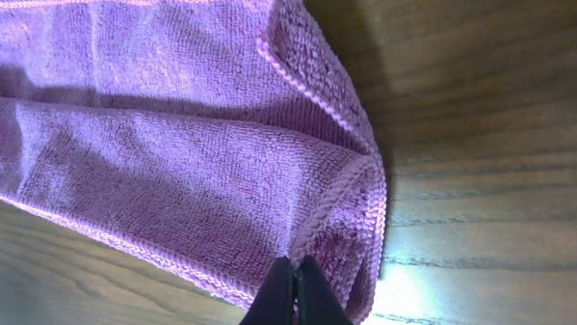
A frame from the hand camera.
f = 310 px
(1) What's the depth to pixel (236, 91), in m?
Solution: 0.138 m
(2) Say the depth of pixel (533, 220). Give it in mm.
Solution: 102 mm
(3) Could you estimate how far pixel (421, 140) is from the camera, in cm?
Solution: 11.2 cm
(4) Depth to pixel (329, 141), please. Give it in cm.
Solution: 12.6 cm
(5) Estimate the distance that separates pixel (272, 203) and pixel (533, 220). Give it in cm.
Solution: 9.3 cm
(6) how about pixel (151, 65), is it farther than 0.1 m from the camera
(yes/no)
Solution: yes
